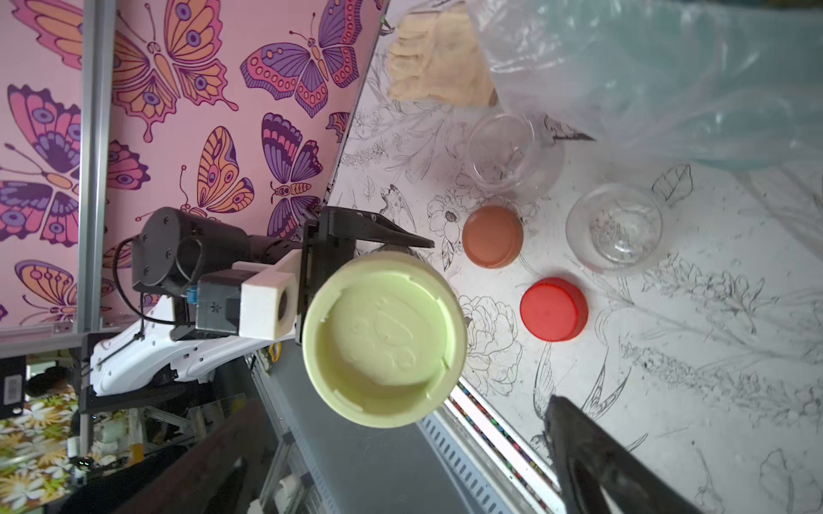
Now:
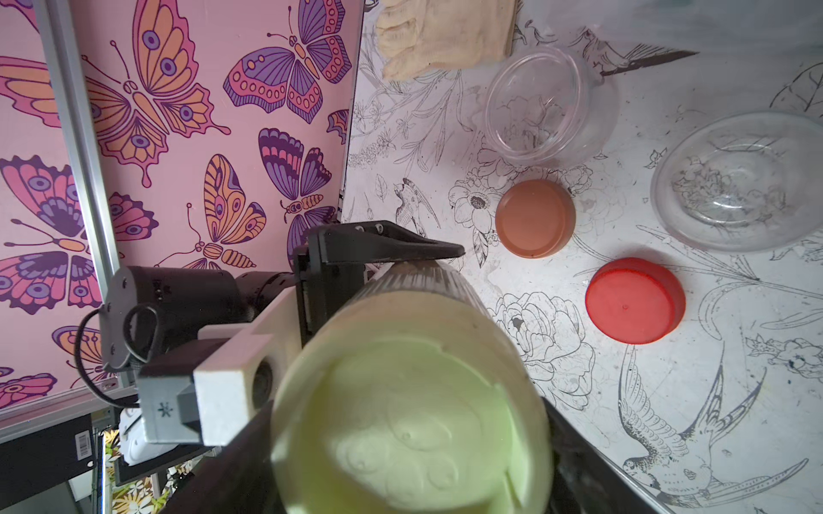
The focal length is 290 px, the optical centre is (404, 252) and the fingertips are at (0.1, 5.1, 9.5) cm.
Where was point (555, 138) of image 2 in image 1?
[513, 176]
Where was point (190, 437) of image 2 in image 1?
[229, 329]
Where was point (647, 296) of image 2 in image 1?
[562, 305]
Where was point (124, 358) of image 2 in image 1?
[159, 278]
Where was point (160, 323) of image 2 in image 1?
[203, 253]
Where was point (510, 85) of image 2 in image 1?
[489, 130]
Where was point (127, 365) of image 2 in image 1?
[159, 284]
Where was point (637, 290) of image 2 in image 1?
[556, 300]
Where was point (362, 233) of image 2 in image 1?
[362, 218]
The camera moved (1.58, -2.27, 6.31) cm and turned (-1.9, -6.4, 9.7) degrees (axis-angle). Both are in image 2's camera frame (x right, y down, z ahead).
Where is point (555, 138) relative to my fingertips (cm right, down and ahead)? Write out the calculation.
Match in image 1: (513, 176)
Lens distortion: small, but non-square pixels can throw off triangulation
Depth: about 21.5 cm
Right of the camera: about 11.2 cm
Down from the camera: about -7.9 cm
Offset = (right, down, depth) - fingertips = (11.2, -7.9, 21.5) - (0.1, 5.1, 9.5) = (11.1, -13.0, 12.0) cm
Between the fingers? no
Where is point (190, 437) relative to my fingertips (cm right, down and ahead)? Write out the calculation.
Match in image 1: (229, 329)
Lens distortion: small
Without the rotation = (229, 329) rotated by (1.9, 6.4, -9.7) degrees = (285, 339)
Disparity in y = 339 - 437 = -98 px
Pixels from centre = 339 - 252 = 87 px
Depth = (focal length * move down - pixels from centre * move ahead) / disparity = (290 * (-2.27) - 87 * 6.31) / (-98) = (-658.3 - 548.97) / (-98) = -1207.27 / (-98) = 12.3 cm
Right of the camera: about -9.1 cm
Down from the camera: about 7.4 cm
Offset = (right, down, depth) - fingertips = (-9.1, 7.4, 12.3) - (0.1, 5.1, 9.5) = (-9.2, 2.3, 2.8) cm
Between the fingers? no
